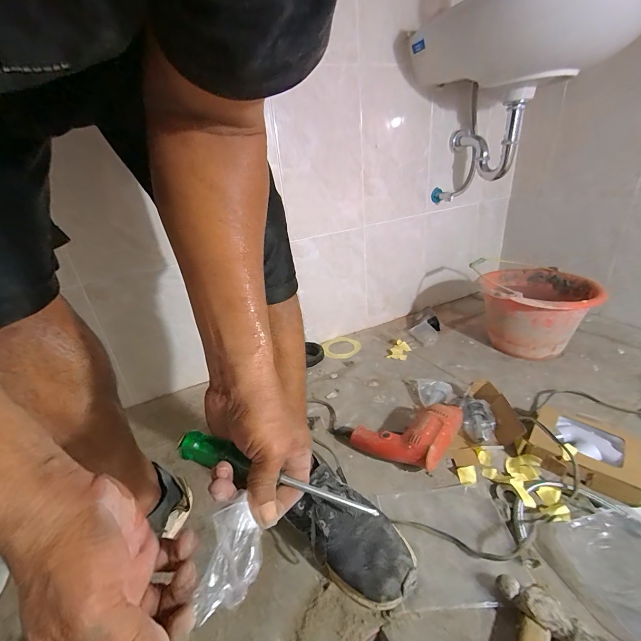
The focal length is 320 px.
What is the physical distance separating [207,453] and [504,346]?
922mm

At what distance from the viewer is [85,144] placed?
0.608 meters

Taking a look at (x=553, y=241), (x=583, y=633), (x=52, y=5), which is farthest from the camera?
(x=553, y=241)

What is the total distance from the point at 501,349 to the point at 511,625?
2.300 feet

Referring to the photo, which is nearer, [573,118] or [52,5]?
[52,5]

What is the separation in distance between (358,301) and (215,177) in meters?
0.851

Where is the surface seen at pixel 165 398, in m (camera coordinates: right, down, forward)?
(-0.415, 0.209, 0.863)

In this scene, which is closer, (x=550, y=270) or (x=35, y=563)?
(x=35, y=563)

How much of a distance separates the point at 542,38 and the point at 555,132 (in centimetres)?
28.9

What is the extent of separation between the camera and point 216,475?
269 millimetres

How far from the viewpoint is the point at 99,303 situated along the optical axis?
726mm

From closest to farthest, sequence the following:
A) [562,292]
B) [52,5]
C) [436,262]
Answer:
[52,5] < [562,292] < [436,262]

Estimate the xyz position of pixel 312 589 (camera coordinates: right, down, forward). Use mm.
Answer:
(-11, 378, 454)

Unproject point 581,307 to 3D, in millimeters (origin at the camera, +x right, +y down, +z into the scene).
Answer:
(653, -34, 810)

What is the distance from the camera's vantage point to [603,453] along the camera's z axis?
57.1 centimetres

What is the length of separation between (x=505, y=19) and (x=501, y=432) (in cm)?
101.3

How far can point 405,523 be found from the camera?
517 mm

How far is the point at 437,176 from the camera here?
105.3 centimetres

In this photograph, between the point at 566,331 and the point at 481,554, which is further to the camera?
the point at 566,331

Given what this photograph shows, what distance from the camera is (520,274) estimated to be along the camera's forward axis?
3.289 ft

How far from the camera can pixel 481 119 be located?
40.96 inches

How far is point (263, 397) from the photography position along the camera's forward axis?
273mm

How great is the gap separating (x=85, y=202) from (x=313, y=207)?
1.725 feet
